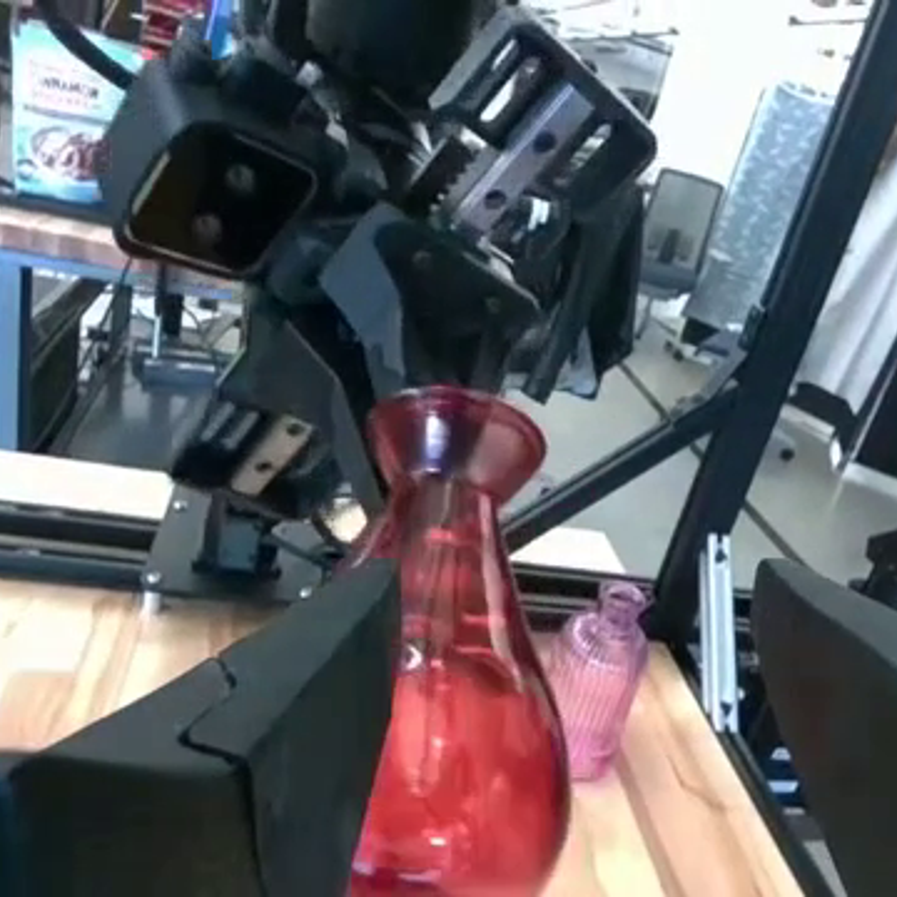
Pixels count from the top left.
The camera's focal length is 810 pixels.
Operator: How much should the hand move in the plane at right angles to the fingers to point right at the red vase? No need to be exact.
Robot: left 2 cm / down 4 cm
